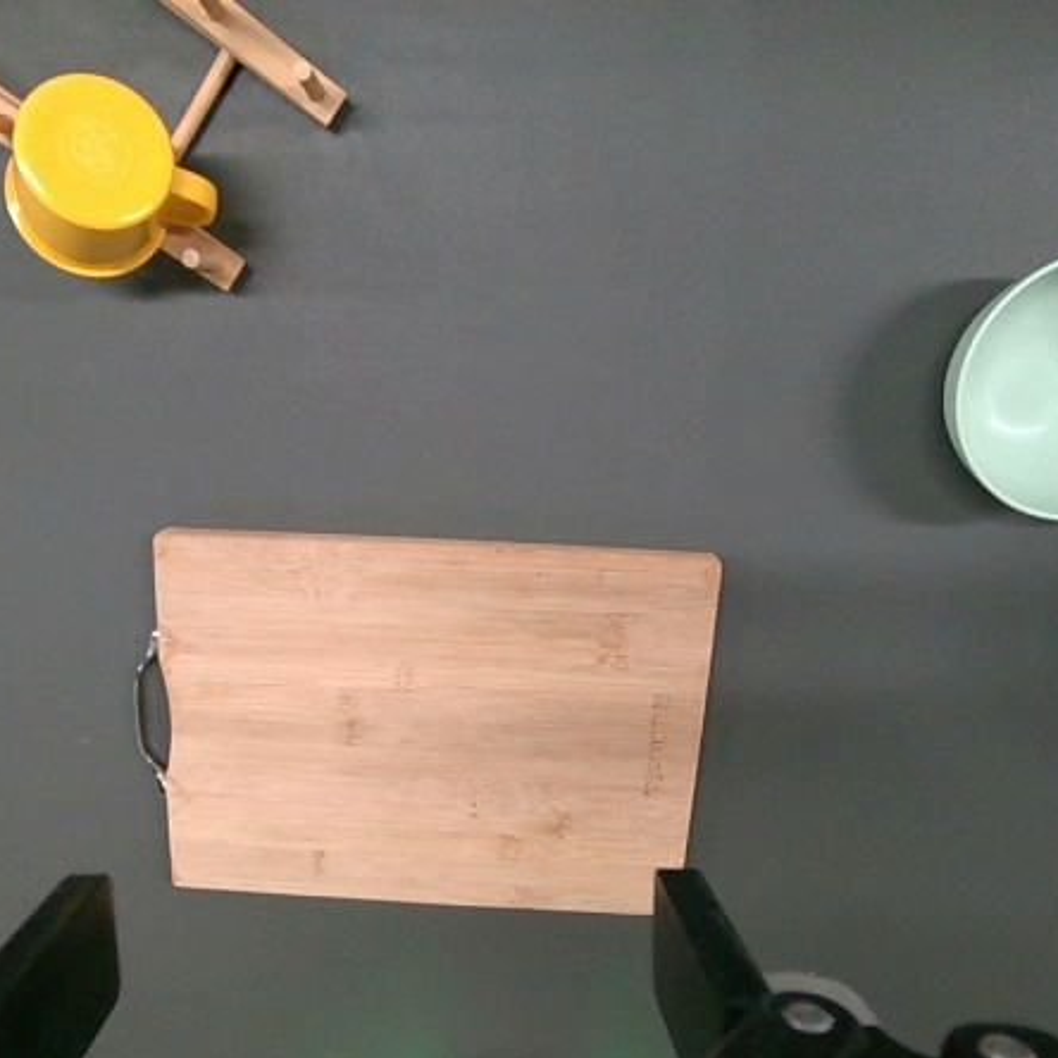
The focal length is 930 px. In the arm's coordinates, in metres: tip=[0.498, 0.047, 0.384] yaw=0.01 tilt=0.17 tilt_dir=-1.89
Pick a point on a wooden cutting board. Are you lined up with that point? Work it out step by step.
Wooden cutting board: pixel (432, 720)
Going straight down, the gripper lands at: (463, 524)
Offset right in the image ≈ -0.020 m
Offset up in the image ≈ -0.120 m
Image right, in the arm's axes = (cos(yaw), sin(yaw)) = (cos(0.01), sin(0.01)) = (1.000, 0.010)
Image up, in the arm's axes = (-sin(yaw), cos(yaw)) = (-0.010, 1.000)
Move = offset right × image right + offset up × image up = -0.020 × (1.000, 0.010) + (-0.120) × (-0.010, 1.000) = (-0.019, -0.120) m
Goal = tip + move = (0.498, 0.047) + (-0.019, -0.120) = (0.479, -0.073) m
Length of the move = √((-0.019)² + (-0.120)²) = 0.121 m
Lined up (within 0.02 m)? 0.121 ≥ 0.02, so no
